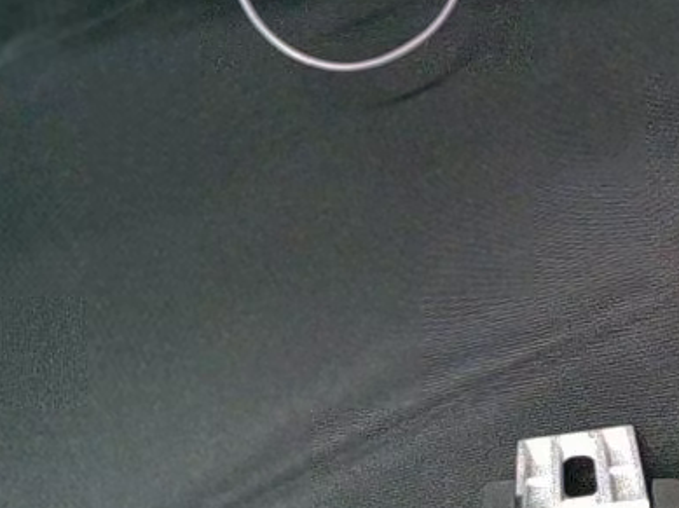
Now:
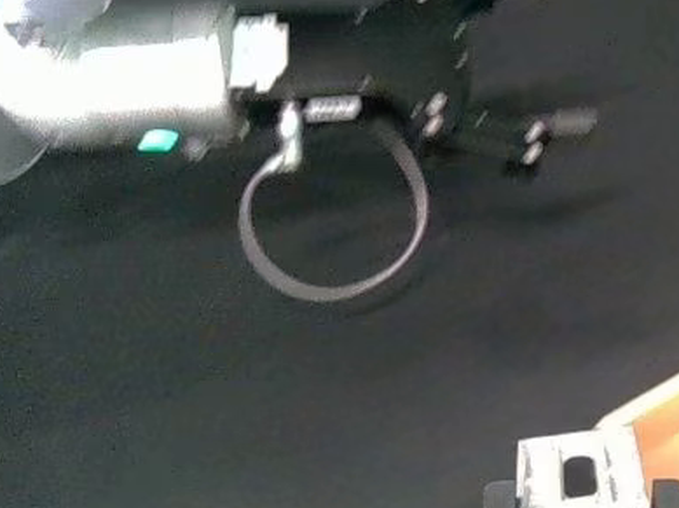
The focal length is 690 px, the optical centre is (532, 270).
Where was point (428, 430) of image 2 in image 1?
[477, 234]
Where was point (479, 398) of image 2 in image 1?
[540, 195]
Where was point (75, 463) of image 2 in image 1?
[81, 280]
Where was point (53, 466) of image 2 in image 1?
[58, 284]
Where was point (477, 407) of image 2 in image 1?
[538, 205]
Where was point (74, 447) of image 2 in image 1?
[79, 263]
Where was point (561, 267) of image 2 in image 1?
[644, 34]
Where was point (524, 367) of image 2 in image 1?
[598, 156]
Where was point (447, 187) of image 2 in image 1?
out of view
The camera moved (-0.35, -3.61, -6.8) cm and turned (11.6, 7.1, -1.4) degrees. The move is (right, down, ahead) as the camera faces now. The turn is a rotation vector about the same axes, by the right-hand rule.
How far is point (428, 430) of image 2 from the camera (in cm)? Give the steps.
Same point in image 1: (477, 234)
Lens distortion: small
With the camera's turn undone = (477, 234) rotated by (-11.6, -7.1, 1.4) degrees = (388, 373)
Disparity in y = 373 - 430 = -57 px
Pixels from centre = 373 - 270 = 103 px
Depth = (focal length * move down - pixels from centre * move ahead) / disparity = (690 * (-3.61) - 103 * (-6.8)) / (-57) = (-2490.9 - (-700.4)) / (-57) = -1790.5 / (-57) = 31.4 cm
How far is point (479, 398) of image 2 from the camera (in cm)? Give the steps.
Same point in image 1: (540, 195)
Lens distortion: small
With the camera's turn undone = (540, 195) rotated by (-11.6, -7.1, 1.4) degrees = (454, 334)
Disparity in y = 334 - 398 = -64 px
Pixels from centre = 334 - 270 = 64 px
Depth = (focal length * move down - pixels from centre * move ahead) / disparity = (690 * (-3.61) - 64 * (-6.8)) / (-64) = (-2490.9 - (-435.2)) / (-64) = -2055.7 / (-64) = 32.1 cm
